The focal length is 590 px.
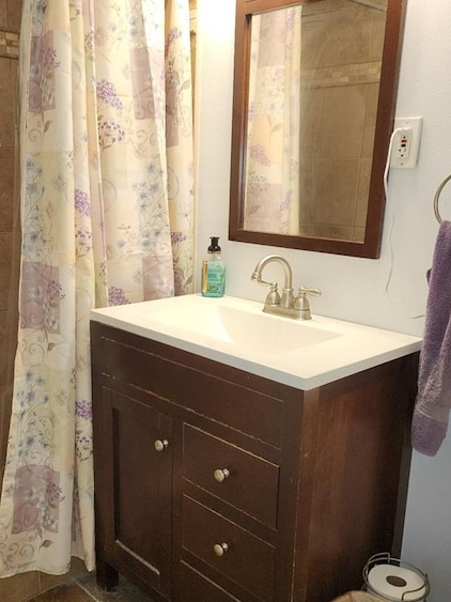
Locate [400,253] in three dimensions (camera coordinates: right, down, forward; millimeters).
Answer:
(431, -114, 1477)

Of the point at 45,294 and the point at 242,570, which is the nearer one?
the point at 242,570

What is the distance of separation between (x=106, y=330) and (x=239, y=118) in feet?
2.43

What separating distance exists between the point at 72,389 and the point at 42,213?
50cm

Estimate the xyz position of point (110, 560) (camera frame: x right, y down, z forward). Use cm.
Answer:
(-35, 79, 172)

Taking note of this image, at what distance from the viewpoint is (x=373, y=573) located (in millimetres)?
1374

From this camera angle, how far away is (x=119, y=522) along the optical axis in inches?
66.0

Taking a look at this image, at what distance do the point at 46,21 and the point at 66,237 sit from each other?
0.54 m

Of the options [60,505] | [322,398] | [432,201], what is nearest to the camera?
[322,398]

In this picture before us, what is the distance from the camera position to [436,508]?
146 centimetres

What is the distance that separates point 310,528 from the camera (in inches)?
48.0

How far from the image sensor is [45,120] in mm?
1536

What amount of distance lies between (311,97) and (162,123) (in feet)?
1.50

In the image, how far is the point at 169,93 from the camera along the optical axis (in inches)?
72.4

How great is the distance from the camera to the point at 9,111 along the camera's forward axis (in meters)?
2.33

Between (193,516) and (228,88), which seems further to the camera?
(228,88)

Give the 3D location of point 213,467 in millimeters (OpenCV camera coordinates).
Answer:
(-29, 390, 1349)

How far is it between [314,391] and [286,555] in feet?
1.20

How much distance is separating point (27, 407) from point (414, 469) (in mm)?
1061

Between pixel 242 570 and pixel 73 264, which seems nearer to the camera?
pixel 242 570

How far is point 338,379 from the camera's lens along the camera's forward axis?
3.93 ft

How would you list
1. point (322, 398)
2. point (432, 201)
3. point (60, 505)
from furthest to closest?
point (60, 505), point (432, 201), point (322, 398)

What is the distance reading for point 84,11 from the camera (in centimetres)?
157
